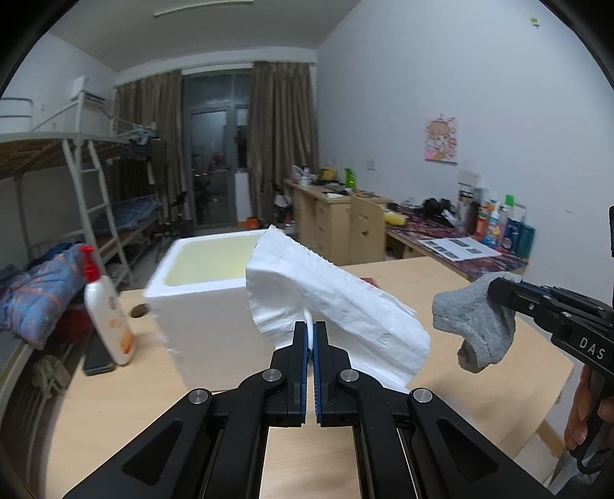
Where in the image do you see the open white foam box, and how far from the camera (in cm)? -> (207, 303), 21.3 cm
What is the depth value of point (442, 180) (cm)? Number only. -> 125.7
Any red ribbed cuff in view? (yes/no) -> no
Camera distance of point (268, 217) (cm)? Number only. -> 320.6
